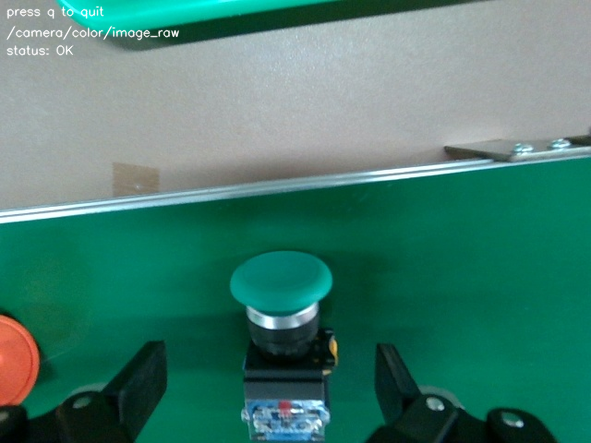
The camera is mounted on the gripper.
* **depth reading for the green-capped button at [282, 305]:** 134mm.
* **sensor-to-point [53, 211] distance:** 156mm.
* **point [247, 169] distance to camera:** 215mm.
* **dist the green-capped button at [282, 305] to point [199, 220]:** 51mm.
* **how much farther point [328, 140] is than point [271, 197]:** 61mm.
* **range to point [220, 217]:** 150mm.
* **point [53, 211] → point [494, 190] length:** 187mm.
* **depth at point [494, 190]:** 142mm.
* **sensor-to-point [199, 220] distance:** 151mm.
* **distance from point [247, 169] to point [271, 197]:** 74mm.
